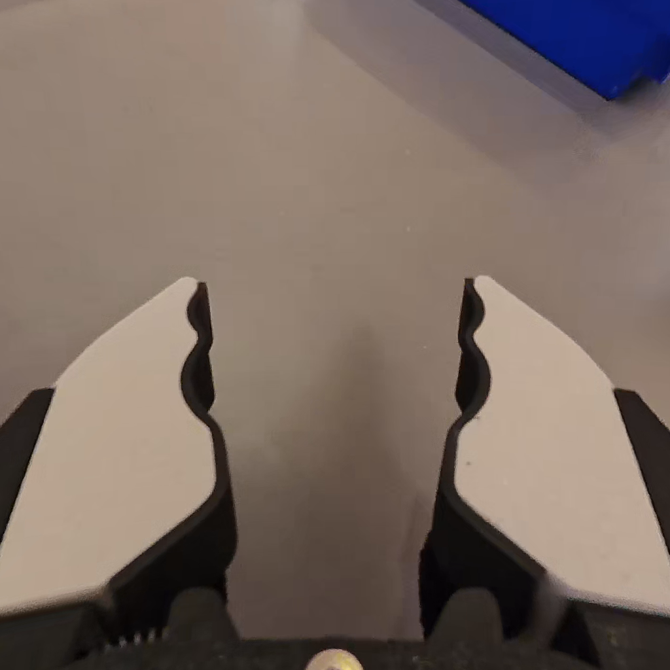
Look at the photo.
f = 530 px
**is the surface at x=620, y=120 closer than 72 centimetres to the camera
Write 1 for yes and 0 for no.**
1

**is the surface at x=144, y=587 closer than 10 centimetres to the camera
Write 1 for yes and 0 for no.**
1

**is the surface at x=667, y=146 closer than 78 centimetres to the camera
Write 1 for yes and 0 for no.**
1

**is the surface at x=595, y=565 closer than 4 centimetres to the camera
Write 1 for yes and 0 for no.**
0

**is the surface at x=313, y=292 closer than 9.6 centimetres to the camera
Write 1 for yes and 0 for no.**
0

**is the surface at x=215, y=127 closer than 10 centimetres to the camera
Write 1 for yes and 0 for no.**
0

